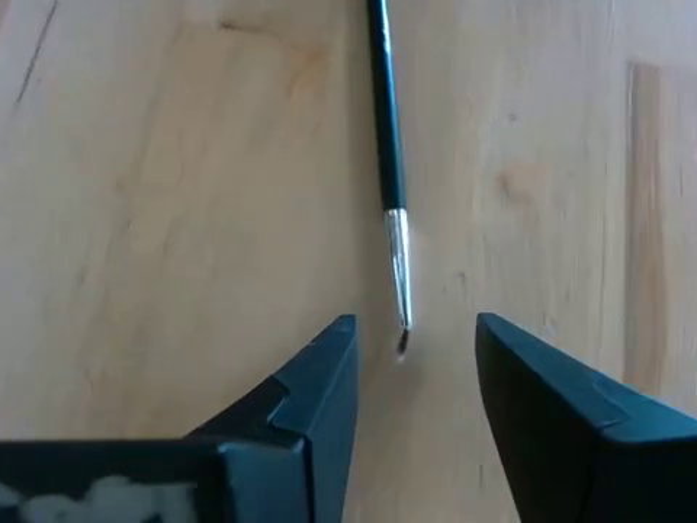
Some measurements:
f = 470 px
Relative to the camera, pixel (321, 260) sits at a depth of 12.2cm.
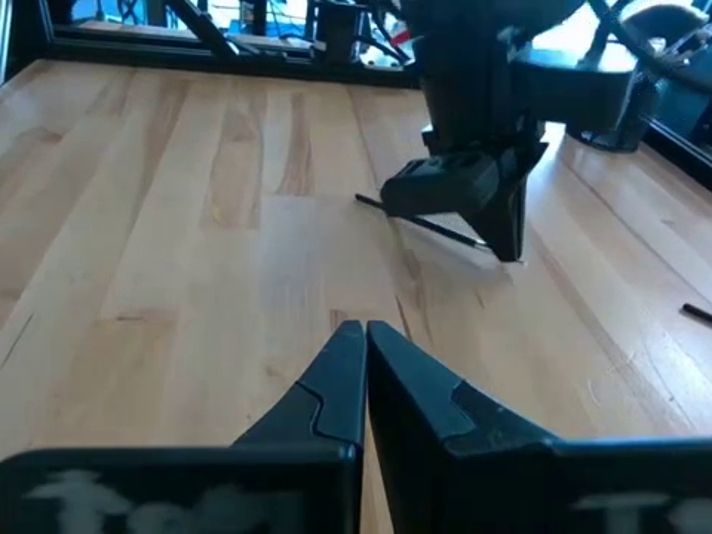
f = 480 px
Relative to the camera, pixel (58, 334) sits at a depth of 24.4cm.
